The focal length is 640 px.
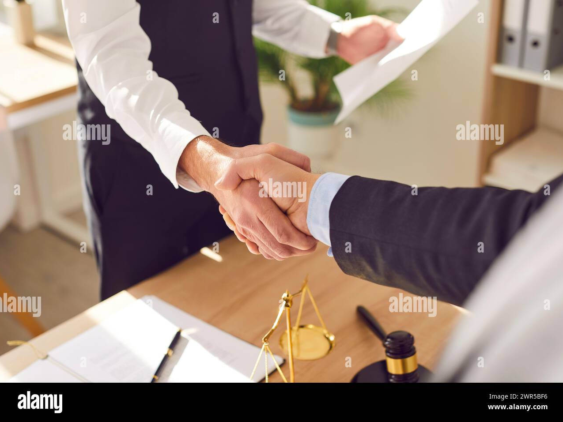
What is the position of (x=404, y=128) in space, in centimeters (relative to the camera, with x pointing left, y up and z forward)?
(-60, 40, 309)

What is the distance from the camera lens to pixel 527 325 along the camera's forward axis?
1.64 feet

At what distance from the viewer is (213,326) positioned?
114 centimetres

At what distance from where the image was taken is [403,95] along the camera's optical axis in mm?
2771

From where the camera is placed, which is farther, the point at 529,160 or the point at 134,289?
the point at 529,160

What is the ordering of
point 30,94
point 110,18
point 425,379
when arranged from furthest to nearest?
point 30,94, point 110,18, point 425,379

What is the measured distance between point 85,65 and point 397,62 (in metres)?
0.60

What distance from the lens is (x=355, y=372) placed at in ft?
3.35

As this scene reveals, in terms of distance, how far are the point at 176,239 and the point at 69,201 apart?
1.96m

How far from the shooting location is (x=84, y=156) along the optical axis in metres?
1.43

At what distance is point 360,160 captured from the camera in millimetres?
3370

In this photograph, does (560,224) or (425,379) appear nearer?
(560,224)

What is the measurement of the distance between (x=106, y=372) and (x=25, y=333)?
1.60m

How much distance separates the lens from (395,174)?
3.26m

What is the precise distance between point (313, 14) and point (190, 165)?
65 cm

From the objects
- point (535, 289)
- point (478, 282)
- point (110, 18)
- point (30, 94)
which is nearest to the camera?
point (535, 289)

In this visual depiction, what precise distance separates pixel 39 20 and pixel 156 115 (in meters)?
2.15

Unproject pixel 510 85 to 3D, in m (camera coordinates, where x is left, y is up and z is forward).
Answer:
(-0.86, 0.47, 2.39)

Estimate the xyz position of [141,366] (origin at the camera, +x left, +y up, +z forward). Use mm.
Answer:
(231, -256, 1050)

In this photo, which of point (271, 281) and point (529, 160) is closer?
point (271, 281)

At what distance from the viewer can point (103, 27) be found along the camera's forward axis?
1.21 meters

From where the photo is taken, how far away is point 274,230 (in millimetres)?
1070

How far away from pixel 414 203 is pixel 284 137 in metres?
2.74
